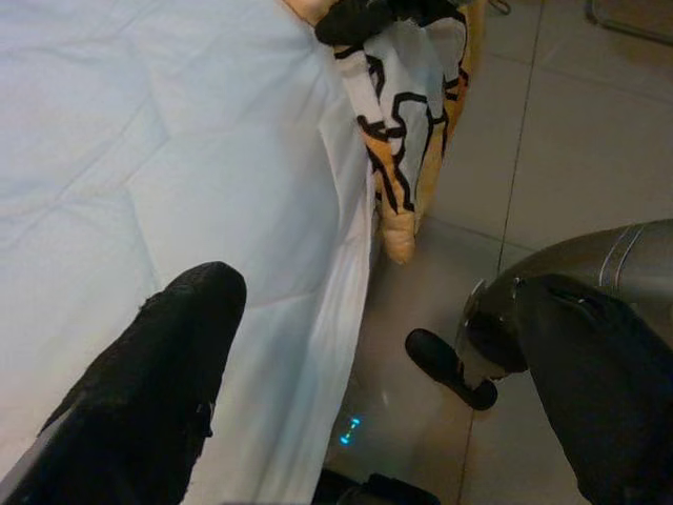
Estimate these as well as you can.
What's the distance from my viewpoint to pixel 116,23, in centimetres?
Pixel 116,23 sits about 26.8 cm away.

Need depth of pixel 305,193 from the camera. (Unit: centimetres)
25.8 cm.

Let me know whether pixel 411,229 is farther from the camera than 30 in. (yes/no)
no

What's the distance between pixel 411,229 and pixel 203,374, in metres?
Best guess: 0.275 m.

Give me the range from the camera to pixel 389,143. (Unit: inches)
Around 11.7 in.

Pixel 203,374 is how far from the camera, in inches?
Its depth is about 3.0 in.

